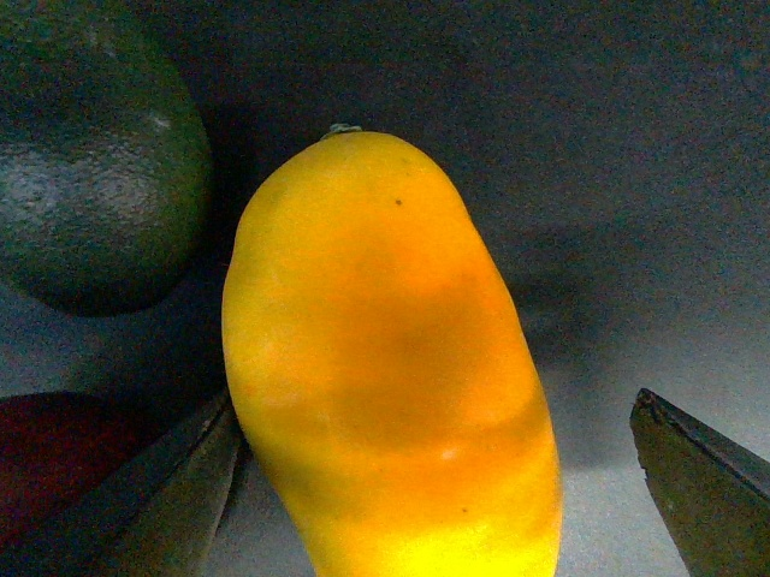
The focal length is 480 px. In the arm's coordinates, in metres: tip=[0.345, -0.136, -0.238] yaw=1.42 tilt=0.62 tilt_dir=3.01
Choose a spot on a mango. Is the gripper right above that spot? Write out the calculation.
Mango: pixel (386, 361)
Where the gripper would land: (423, 401)
Gap right in the picture ≈ -0.008 m
Gap up in the picture ≈ 0.010 m
Picture right, in the arm's axes = (cos(yaw), sin(yaw)) = (cos(1.42), sin(1.42)) = (0.150, 0.989)
Picture up, in the arm's axes = (-sin(yaw), cos(yaw)) = (-0.989, 0.150)
Move = gap right * picture right + gap up * picture up = -0.008 * (0.150, 0.989) + 0.010 * (-0.989, 0.150) = (-0.011, -0.006) m
New position = tip + move = (0.345, -0.136) + (-0.011, -0.006) = (0.334, -0.142) m
Distance to move = sqrt((-0.011)^2 + (-0.006)^2) = 0.013 m
Lined up (within 0.02 m)? 0.013 < 0.02, so yes
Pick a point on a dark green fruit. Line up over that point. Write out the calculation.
Dark green fruit: pixel (90, 155)
Where the gripper would land: (423, 401)
Gap right in the picture ≈ -0.063 m
Gap up in the picture ≈ 0.046 m
Picture right, in the arm's axes = (cos(yaw), sin(yaw)) = (cos(1.42), sin(1.42)) = (0.150, 0.989)
Picture up, in the arm's axes = (-sin(yaw), cos(yaw)) = (-0.989, 0.150)
Move = gap right * picture right + gap up * picture up = -0.063 * (0.150, 0.989) + 0.046 * (-0.989, 0.150) = (-0.055, -0.055) m
New position = tip + move = (0.345, -0.136) + (-0.055, -0.055) = (0.290, -0.191) m
Distance to move = sqrt((-0.055)^2 + (-0.055)^2) = 0.078 m
Lined up already (within 0.02 m)? 0.078 >= 0.02, so no
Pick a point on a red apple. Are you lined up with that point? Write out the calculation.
Red apple: pixel (48, 458)
Where the gripper would land: (423, 401)
Gap right in the picture ≈ -0.068 m
Gap up in the picture ≈ -0.009 m
Picture right, in the arm's axes = (cos(yaw), sin(yaw)) = (cos(1.42), sin(1.42)) = (0.150, 0.989)
Picture up, in the arm's axes = (-sin(yaw), cos(yaw)) = (-0.989, 0.150)
Move = gap right * picture right + gap up * picture up = -0.068 * (0.150, 0.989) + (-0.009) * (-0.989, 0.150) = (-0.001, -0.069) m
New position = tip + move = (0.345, -0.136) + (-0.001, -0.069) = (0.344, -0.205) m
Distance to move = sqrt((-0.001)^2 + (-0.069)^2) = 0.069 m
Lined up (within 0.02 m)? 0.069 >= 0.02, so no
